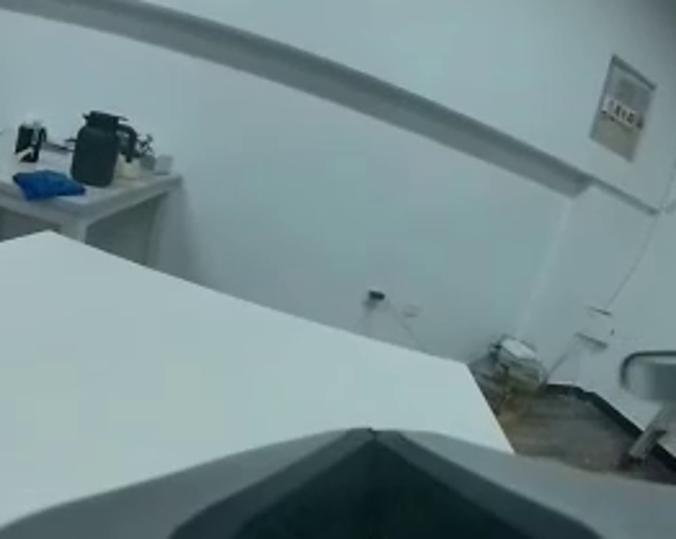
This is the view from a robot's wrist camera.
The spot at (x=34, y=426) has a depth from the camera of 27.2 centimetres.
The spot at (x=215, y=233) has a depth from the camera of 178.5 centimetres.
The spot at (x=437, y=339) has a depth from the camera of 211.4 centimetres.
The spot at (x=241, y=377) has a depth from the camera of 45.3 centimetres.
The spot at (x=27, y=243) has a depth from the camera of 55.4 centimetres.
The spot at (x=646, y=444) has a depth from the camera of 171.6 centimetres.
